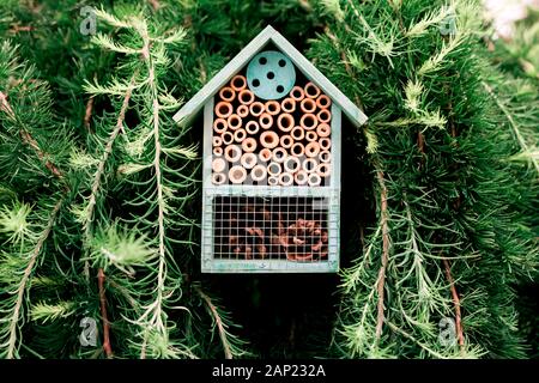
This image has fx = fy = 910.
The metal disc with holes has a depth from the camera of 96 centimetres.
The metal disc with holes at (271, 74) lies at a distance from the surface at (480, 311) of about 33 centimetres.
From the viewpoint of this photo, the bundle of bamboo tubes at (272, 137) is 96 centimetres away.
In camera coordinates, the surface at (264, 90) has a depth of 96 centimetres.
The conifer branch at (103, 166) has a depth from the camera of 90 centimetres.
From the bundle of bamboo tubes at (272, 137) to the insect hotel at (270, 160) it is 3 centimetres.
